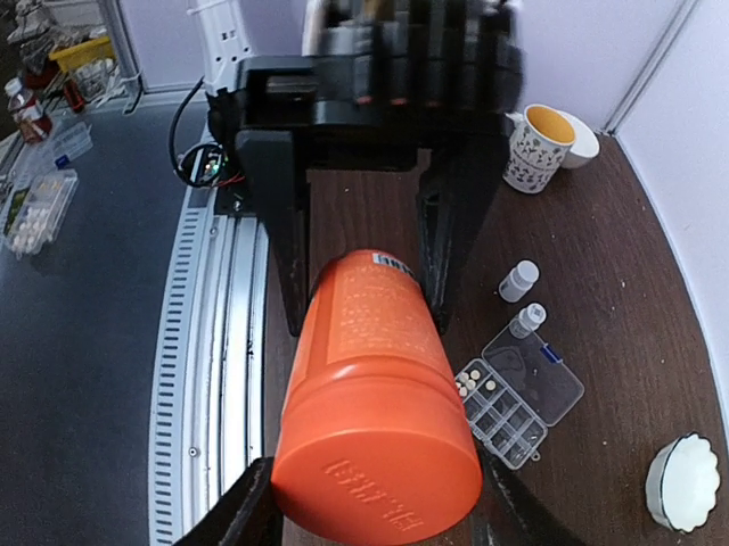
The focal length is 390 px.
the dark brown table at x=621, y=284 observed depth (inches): 20.4
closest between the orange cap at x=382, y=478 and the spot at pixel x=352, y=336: orange cap at x=382, y=478
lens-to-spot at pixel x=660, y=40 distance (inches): 21.0
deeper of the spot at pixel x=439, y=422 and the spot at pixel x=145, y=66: spot at pixel x=145, y=66
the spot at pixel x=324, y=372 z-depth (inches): 3.5
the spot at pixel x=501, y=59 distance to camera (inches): 1.9
